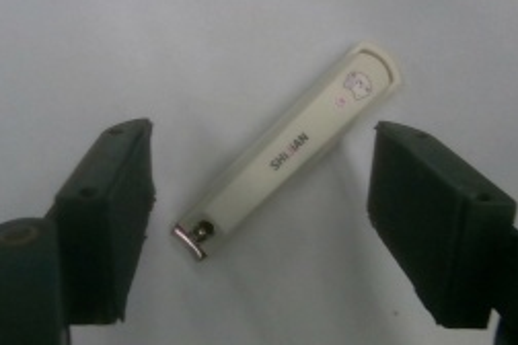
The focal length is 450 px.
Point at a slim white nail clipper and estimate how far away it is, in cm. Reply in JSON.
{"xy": [362, 79], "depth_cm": 11.6}
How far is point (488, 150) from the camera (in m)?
0.12
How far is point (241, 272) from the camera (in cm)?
11.8
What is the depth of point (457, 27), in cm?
12.2
